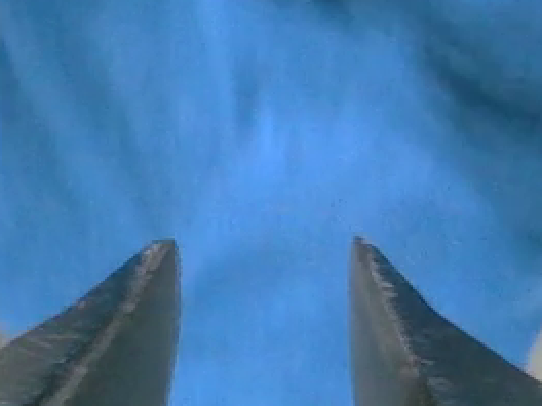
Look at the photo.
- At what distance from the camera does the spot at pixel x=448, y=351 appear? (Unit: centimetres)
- Roughly 9.3cm.
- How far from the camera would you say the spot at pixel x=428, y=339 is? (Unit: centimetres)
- Around 9.7cm.
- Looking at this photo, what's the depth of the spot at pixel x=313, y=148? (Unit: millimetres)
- Its depth is about 229mm.
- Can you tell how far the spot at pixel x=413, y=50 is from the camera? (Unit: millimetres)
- I'd say 203mm.
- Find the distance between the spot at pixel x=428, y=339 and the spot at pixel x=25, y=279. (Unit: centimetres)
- I get 26.5cm.
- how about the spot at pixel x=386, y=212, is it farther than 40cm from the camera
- no
